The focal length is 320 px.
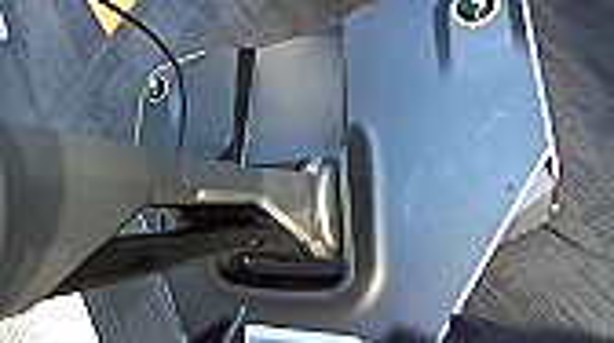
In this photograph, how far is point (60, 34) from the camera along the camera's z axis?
4.278 ft

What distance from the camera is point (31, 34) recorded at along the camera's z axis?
1.403 m

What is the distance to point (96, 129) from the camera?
1.178 m

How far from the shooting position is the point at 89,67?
1216mm

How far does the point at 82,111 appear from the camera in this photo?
1223 millimetres

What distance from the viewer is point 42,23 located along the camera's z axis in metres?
1.368

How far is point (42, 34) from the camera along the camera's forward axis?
4.476 feet

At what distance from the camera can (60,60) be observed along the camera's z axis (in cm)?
129.8

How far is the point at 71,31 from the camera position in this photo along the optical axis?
4.184 ft
